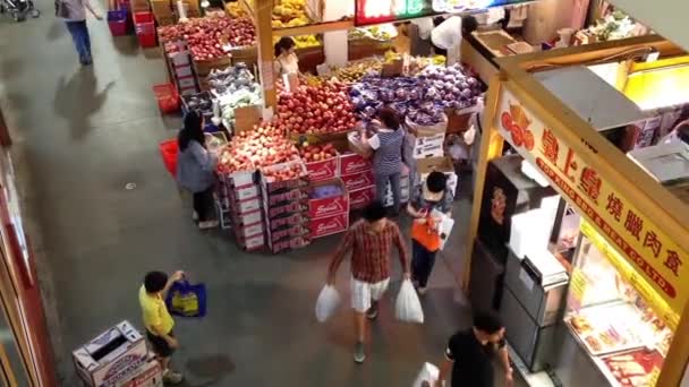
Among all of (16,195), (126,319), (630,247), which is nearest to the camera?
(630,247)

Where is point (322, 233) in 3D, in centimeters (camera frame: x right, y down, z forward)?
(-26, 47, 839)

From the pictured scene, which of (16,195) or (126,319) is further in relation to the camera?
(16,195)

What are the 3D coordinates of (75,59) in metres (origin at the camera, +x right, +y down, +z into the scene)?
(-4.78, -2.38, 12.75)

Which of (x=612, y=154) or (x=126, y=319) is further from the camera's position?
(x=126, y=319)

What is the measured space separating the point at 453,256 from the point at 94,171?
195 inches

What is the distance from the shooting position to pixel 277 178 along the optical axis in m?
7.70

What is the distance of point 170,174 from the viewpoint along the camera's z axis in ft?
31.2

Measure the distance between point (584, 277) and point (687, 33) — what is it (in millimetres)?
2642

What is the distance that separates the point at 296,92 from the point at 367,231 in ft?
11.4

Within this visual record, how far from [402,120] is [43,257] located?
4.48m

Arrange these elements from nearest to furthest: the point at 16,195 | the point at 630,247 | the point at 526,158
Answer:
the point at 630,247
the point at 526,158
the point at 16,195

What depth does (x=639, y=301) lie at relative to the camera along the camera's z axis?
583 centimetres

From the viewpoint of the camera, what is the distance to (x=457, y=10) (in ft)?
26.2

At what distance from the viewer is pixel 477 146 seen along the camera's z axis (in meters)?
9.02

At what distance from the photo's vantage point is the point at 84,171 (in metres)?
9.66

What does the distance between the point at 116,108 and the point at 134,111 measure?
1.08ft

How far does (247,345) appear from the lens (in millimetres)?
7031

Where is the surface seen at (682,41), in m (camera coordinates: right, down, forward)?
(1.80, -0.81, 3.82)

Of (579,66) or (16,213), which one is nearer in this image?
(579,66)

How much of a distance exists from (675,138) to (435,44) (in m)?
5.04

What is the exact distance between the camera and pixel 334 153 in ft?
27.2

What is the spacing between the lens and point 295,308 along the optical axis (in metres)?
7.47
